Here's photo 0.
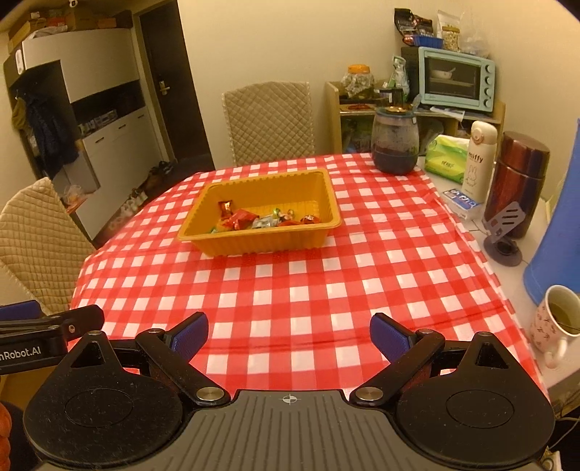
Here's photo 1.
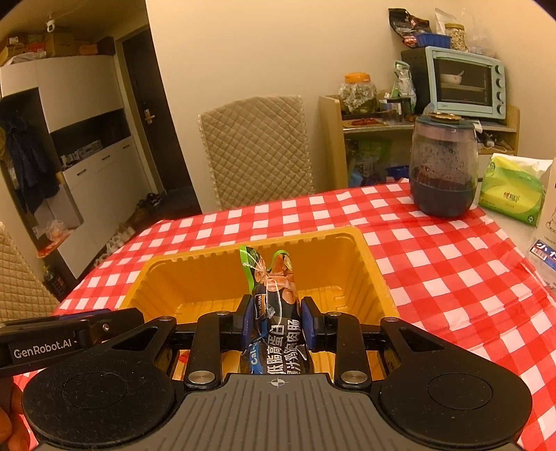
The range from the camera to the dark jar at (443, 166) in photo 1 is 13.0 inches.
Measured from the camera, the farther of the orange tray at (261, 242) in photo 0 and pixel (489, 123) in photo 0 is pixel (489, 123) in photo 0.
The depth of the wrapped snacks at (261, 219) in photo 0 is 20.7 inches.
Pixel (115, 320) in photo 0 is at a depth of 15.6 inches.
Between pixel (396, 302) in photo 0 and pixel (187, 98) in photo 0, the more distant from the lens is pixel (187, 98) in photo 0.
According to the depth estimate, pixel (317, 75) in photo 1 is 40.9 inches from the camera.
